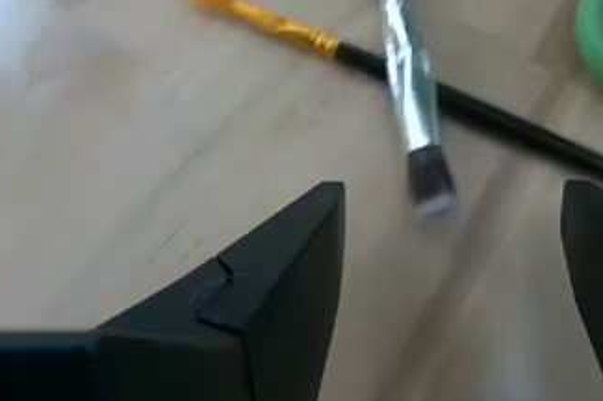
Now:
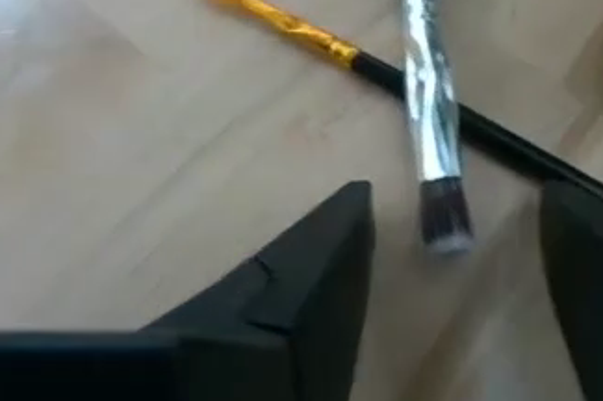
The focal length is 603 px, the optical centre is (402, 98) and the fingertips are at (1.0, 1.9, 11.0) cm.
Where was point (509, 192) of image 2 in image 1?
[489, 155]
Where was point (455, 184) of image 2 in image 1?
[437, 152]
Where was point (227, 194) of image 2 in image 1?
[228, 181]
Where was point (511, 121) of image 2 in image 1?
[486, 92]
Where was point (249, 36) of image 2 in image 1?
[239, 37]
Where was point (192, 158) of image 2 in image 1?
[194, 153]
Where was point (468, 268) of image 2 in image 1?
[457, 224]
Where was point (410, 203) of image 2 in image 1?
[398, 173]
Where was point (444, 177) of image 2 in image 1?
[426, 146]
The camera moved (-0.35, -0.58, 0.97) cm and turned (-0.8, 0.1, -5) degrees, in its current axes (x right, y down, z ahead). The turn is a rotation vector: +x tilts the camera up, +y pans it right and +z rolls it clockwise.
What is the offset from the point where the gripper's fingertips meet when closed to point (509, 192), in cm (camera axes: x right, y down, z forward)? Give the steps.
In image 1: (489, 155)
Lens distortion: small
Without the rotation = (489, 155) rotated by (0.8, -0.1, 5) degrees = (483, 154)
Disparity in y = 154 - 192 = -38 px
Pixels from centre = 154 - 98 = 56 px
Depth = (focal length * move down - pixels from centre * move ahead) / disparity = (603 * (-0.58) - 56 * 0.97) / (-38) = (-349.74 - 54.32) / (-38) = -404.06 / (-38) = 10.6 cm
Right of the camera = (x - centre x) * depth / focal length = (509 - 402) * 10.6 / 603 = 1.9 cm
Down from the camera = (y - centre y) * depth / focal length = (192 - 98) * 10.6 / 603 = 1.7 cm
Offset = (right, down, depth) - fingertips = (1.9, 1.7, 10.6) - (1.0, 1.9, 11.0) = (0.9, -0.2, -0.4) cm
If I closed now, would that point be between the fingertips? yes
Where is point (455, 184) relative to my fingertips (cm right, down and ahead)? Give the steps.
In image 1: (437, 152)
Lens distortion: small
Without the rotation = (437, 152) rotated by (0.8, -0.1, 5) degrees = (431, 146)
Disparity in y = 146 - 184 = -38 px
Pixels from centre = 146 - 98 = 48 px
Depth = (focal length * move down - pixels from centre * move ahead) / disparity = (603 * (-0.58) - 48 * 0.97) / (-38) = (-349.74 - 46.56) / (-38) = -396.3 / (-38) = 10.4 cm
Right of the camera = (x - centre x) * depth / focal length = (455 - 402) * 10.4 / 603 = 0.9 cm
Down from the camera = (y - centre y) * depth / focal length = (184 - 98) * 10.4 / 603 = 1.5 cm
Offset = (right, down, depth) - fingertips = (0.9, 1.5, 10.4) - (1.0, 1.9, 11.0) = (-0.1, -0.4, -0.6) cm
If I closed now, would that point be between the fingertips? yes
